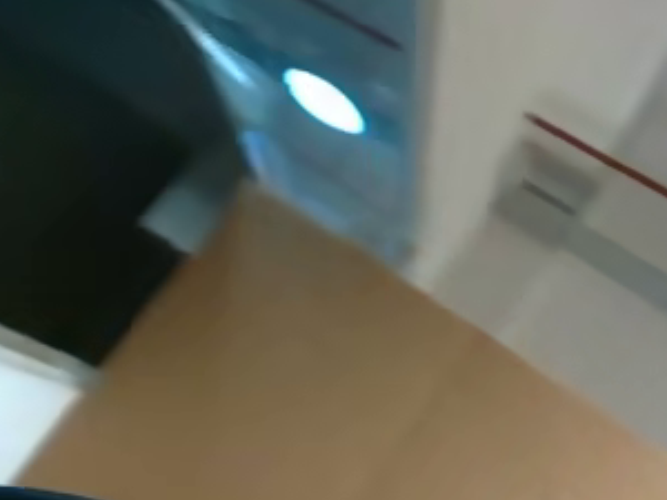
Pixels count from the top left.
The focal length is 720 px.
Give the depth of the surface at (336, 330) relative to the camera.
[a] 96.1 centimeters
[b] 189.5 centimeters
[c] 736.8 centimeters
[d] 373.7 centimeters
[a] 96.1 centimeters

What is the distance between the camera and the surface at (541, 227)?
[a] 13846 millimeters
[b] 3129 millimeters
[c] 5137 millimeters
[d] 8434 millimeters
[b] 3129 millimeters

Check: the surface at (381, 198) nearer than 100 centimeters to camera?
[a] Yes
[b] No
[b] No

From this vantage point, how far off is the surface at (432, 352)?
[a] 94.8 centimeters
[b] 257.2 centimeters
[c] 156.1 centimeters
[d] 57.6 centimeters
[a] 94.8 centimeters

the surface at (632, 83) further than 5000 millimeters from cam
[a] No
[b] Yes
[a] No

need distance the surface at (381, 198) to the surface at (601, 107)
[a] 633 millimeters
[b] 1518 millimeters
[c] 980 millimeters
[c] 980 millimeters

